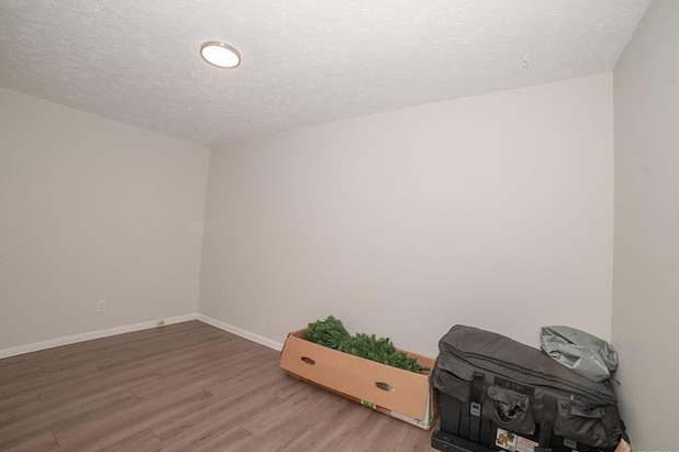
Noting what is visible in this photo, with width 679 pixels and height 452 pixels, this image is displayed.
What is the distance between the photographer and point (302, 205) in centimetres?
300

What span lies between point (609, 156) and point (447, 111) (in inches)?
41.8

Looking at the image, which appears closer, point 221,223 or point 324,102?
point 324,102

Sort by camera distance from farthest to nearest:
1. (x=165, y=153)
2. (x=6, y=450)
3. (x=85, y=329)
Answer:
(x=165, y=153)
(x=85, y=329)
(x=6, y=450)

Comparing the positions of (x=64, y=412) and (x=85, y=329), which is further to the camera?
(x=85, y=329)

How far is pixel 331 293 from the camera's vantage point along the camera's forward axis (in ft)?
8.97

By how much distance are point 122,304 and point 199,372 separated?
5.19 ft

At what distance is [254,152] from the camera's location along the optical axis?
349cm

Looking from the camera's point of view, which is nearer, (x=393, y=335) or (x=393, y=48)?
(x=393, y=48)

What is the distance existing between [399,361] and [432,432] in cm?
46

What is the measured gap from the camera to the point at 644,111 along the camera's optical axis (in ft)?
4.26

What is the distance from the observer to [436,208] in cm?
221

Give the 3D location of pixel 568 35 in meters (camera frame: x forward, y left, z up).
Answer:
(1.43, -1.20, 1.00)

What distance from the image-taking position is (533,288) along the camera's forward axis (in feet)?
6.02

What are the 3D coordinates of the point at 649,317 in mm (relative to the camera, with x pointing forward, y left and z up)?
(1205, -1362, -400)

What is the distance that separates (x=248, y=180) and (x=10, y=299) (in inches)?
96.4

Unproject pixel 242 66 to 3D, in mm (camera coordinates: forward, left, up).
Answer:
(1891, 666, 1092)

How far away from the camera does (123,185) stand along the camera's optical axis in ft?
10.6

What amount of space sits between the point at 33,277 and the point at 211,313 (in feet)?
5.84

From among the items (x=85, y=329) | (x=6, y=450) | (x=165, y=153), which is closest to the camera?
(x=6, y=450)

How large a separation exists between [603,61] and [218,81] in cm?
254

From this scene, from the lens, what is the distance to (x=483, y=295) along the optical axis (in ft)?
6.53

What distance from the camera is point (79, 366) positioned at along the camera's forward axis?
8.07 ft
